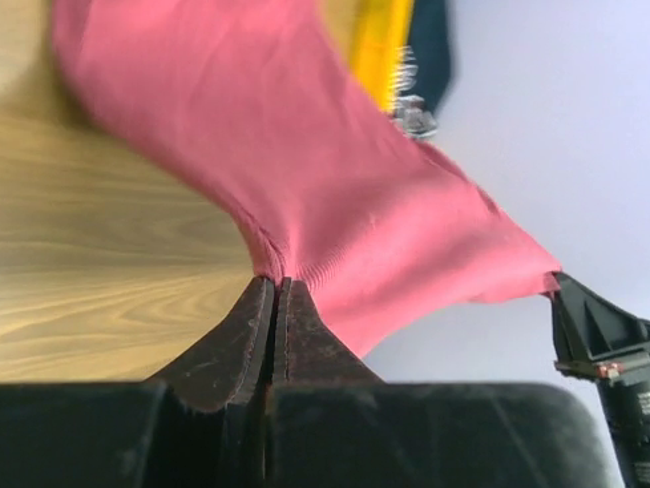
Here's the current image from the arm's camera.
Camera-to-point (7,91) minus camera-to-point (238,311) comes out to 14.3 cm.
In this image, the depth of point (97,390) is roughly 3.4 cm.
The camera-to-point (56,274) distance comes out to 30.5 cm.
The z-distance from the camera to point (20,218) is 27.6 cm.
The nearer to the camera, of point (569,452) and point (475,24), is point (569,452).
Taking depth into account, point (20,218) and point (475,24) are 83.9 cm apart.
